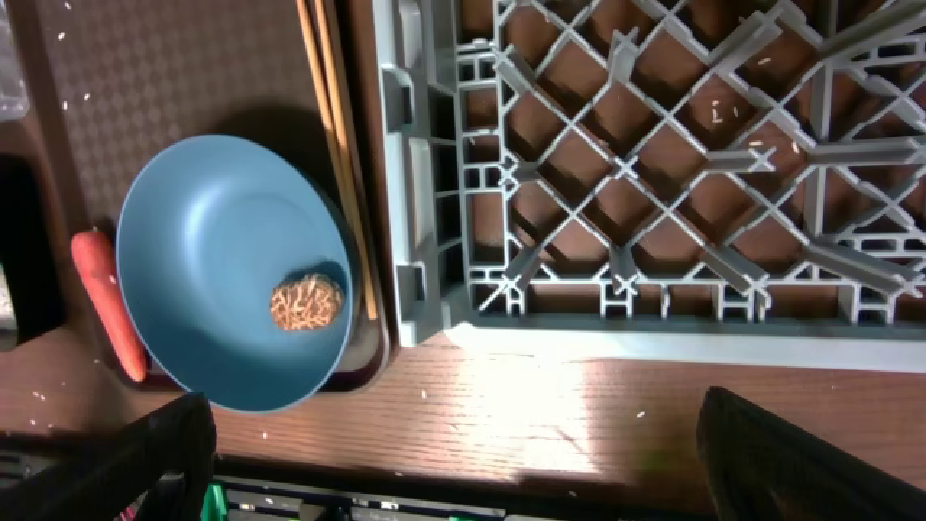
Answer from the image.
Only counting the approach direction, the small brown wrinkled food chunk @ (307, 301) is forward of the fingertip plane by 0.22 m.
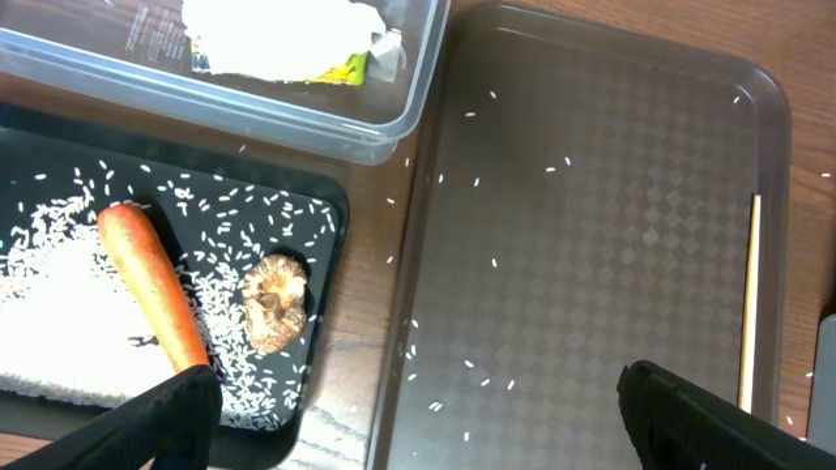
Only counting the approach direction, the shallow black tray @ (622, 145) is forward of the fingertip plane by 0.27 m.
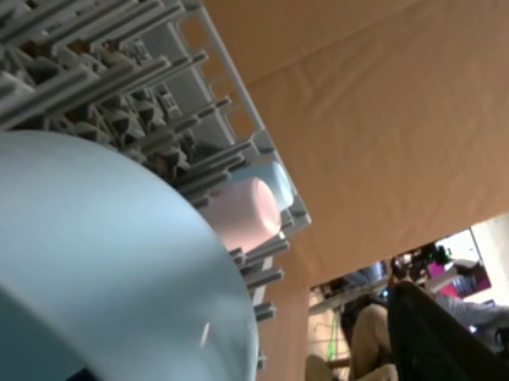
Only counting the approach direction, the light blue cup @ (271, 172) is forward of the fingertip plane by 0.32 m.
